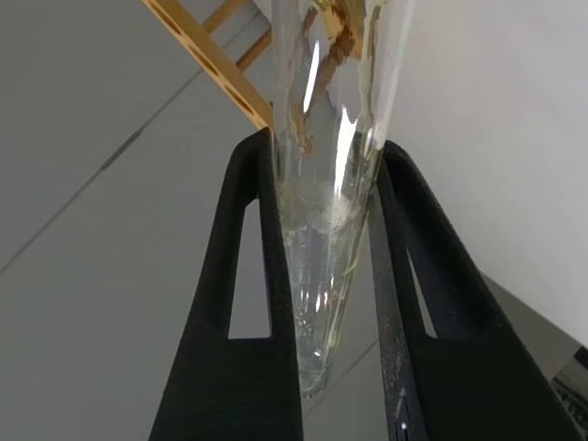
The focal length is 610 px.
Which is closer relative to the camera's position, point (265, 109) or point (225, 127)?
point (265, 109)

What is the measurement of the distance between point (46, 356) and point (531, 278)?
44.6 centimetres

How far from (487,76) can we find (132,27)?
313 millimetres

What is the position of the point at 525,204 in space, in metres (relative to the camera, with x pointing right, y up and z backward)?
(0.149, 0.011, -0.393)

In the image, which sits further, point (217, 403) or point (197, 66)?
point (197, 66)

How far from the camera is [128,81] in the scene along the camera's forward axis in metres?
0.502

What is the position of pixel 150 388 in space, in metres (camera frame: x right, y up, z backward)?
(-0.149, -0.173, -0.636)

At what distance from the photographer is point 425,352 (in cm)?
8.0

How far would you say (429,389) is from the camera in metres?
0.075

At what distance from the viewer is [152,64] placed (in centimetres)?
50.6

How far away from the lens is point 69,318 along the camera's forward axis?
565mm

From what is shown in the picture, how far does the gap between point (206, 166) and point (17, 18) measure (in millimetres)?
209

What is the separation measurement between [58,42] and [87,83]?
1.57 inches

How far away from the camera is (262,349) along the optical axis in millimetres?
81

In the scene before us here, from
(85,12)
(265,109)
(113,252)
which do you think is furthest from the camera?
(113,252)

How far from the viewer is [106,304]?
22.70 inches

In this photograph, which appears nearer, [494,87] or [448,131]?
[494,87]

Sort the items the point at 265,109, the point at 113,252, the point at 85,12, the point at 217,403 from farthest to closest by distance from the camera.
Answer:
the point at 113,252, the point at 85,12, the point at 265,109, the point at 217,403

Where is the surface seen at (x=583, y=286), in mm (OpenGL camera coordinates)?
(206, -46, -441)

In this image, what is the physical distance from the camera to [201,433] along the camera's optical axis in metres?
0.072

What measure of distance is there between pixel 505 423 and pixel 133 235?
52.3 centimetres

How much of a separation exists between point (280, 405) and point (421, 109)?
351mm

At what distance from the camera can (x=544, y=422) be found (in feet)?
0.234
